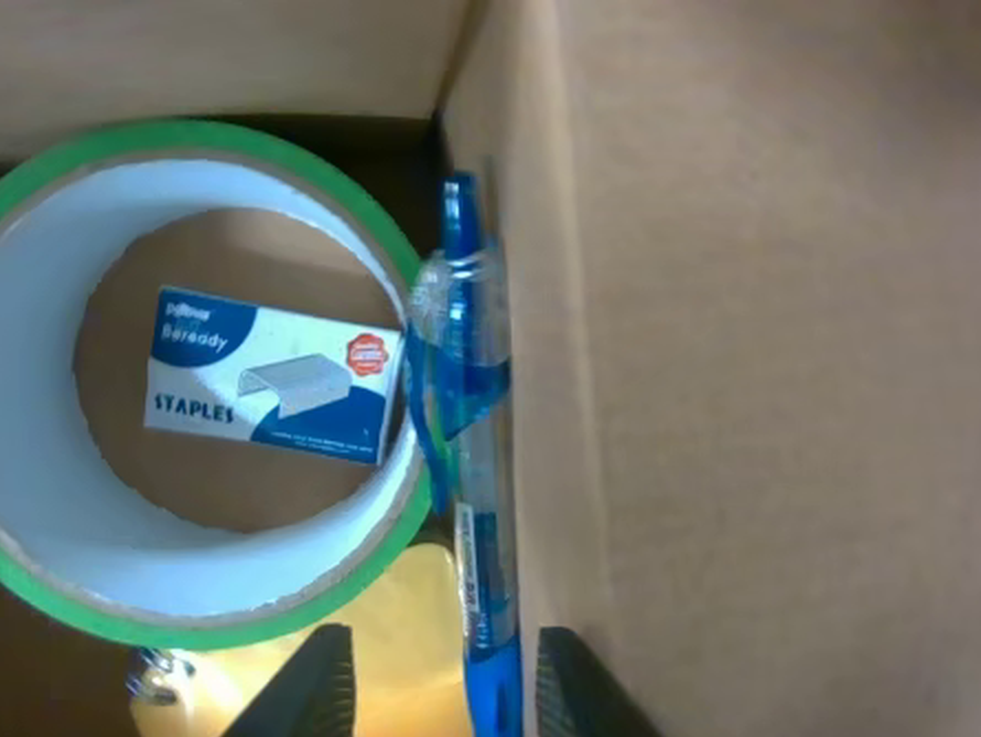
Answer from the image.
**Question:** Based on the image, should the gripper go left or right to retreat from the green tape roll seen at (5, 442)?
A) right
B) left
**Answer:** A) right

**Question:** Is the blue pen seen at (466, 398) positioned on the right or on the left of the green tape roll seen at (5, 442), as seen in the image?
A) left
B) right
**Answer:** B) right

**Question:** To steer the gripper toward the green tape roll seen at (5, 442), which vertical direction in the image is correct?
A) up
B) down
**Answer:** A) up

